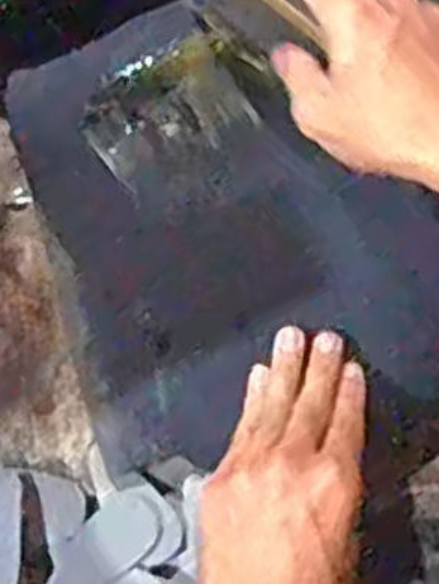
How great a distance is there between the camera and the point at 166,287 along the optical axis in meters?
0.569

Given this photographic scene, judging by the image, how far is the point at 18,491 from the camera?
1.829 ft

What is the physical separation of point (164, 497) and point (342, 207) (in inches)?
7.35

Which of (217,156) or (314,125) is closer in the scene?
(314,125)

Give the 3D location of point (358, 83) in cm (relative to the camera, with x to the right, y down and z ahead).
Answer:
(6.1, -9.2, 44.0)

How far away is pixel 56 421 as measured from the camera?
1.858 feet

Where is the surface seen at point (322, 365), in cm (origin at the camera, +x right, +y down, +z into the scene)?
(5.2, 3.7, 52.8)

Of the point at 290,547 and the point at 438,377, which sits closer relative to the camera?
the point at 290,547

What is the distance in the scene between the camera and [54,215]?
571 mm

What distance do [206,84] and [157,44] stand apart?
36mm

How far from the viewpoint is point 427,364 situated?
1.877 feet

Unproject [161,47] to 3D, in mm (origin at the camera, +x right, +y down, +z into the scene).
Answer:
(-32, -138, 558)

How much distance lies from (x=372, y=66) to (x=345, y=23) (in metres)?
0.028

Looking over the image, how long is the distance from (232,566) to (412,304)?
0.191 m

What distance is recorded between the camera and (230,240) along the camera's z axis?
568 millimetres

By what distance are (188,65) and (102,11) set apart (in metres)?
0.058

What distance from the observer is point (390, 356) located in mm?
571

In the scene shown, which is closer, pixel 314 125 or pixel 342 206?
pixel 314 125

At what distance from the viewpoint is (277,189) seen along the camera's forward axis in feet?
1.865

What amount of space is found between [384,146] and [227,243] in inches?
6.04

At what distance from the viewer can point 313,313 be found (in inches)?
22.41
